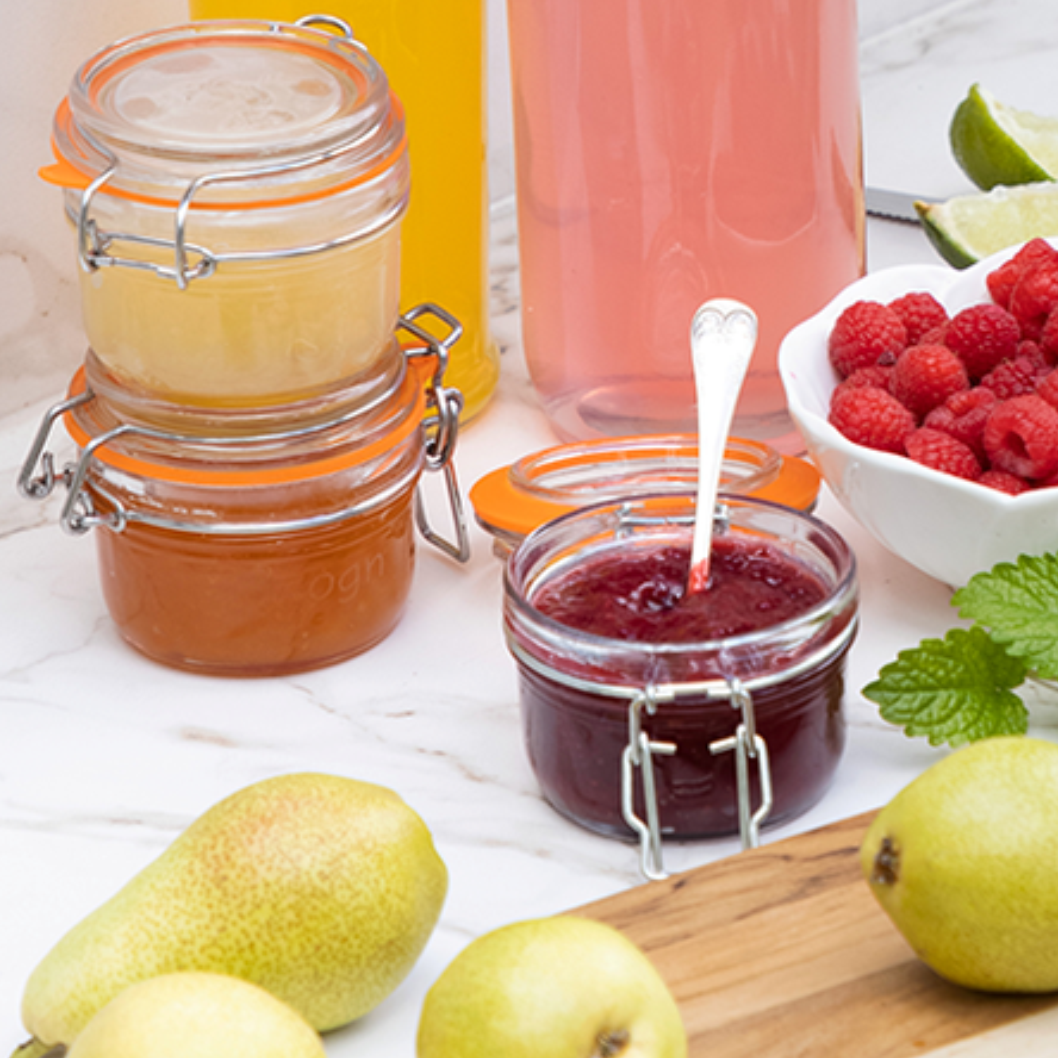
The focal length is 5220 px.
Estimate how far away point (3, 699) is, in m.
1.23
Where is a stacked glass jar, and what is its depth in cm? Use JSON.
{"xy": [246, 346], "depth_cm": 121.0}
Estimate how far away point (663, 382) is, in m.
1.33
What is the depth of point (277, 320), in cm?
121.2
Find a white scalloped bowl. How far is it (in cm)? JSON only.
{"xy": [1042, 515], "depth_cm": 120.7}
